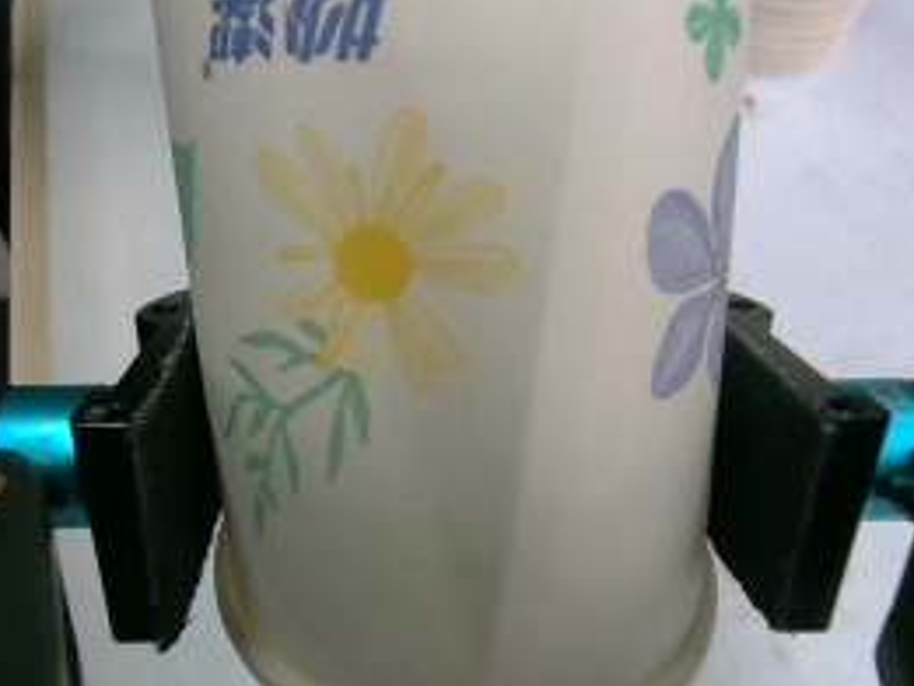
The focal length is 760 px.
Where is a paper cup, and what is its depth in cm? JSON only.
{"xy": [453, 120], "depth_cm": 6.6}
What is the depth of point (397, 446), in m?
0.076
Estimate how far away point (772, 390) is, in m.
0.086
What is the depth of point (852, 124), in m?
0.280
